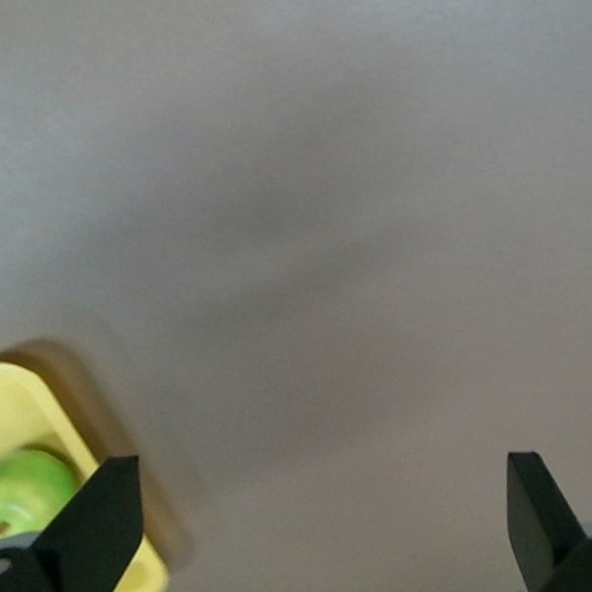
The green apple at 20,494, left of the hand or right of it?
left
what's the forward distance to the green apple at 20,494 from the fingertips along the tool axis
312 mm
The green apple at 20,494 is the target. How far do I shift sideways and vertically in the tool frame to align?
left 262 mm; down 181 mm
